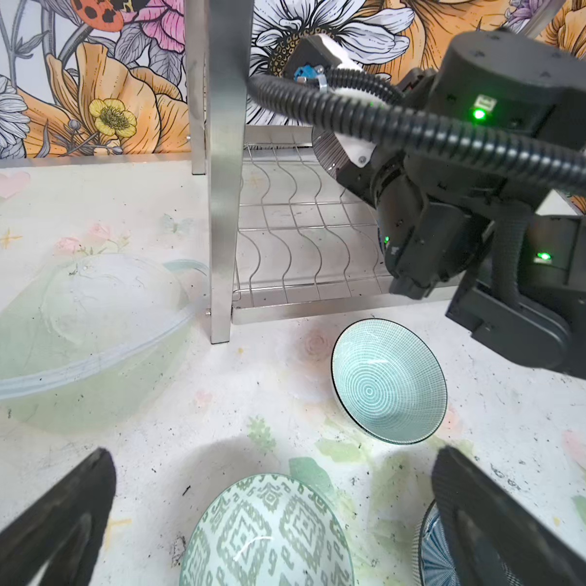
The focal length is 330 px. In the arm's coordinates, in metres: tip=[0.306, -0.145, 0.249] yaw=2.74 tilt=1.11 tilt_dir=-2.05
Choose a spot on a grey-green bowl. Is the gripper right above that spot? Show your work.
Grey-green bowl: at (265, 533)
Spot straight below the gripper: (235, 518)
Gap right in the picture ≈ 0.026 m
Gap up in the picture ≈ -0.010 m
Picture right, in the arm's axes = (cos(yaw), sin(yaw)) = (cos(2.74), sin(2.74)) = (-0.920, 0.391)
Picture up, in the arm's axes = (-sin(yaw), cos(yaw)) = (-0.391, -0.920)
Move = gap right × picture right + gap up × picture up = 0.026 × (-0.920, 0.391) + (-0.010) × (-0.391, -0.920) = (-0.020, 0.019) m
Target = tip + move = (0.306, -0.145) + (-0.020, 0.019) = (0.286, -0.126) m
Length of the move = √((-0.020)² + 0.019²) = 0.028 m
Lined up (within 0.02 m)? 0.028 ≥ 0.02, so no
